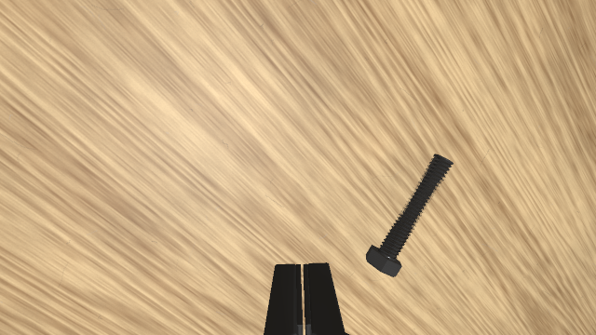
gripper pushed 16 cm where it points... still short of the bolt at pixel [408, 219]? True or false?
False
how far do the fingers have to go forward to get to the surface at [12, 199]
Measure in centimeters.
Roughly 8.3 cm
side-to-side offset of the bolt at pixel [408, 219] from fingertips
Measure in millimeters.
Right: 82 mm
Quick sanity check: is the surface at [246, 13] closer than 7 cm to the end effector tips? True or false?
False
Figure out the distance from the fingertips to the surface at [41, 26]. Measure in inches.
Roughly 7.5 in
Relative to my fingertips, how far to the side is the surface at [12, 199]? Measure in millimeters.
Left: 164 mm
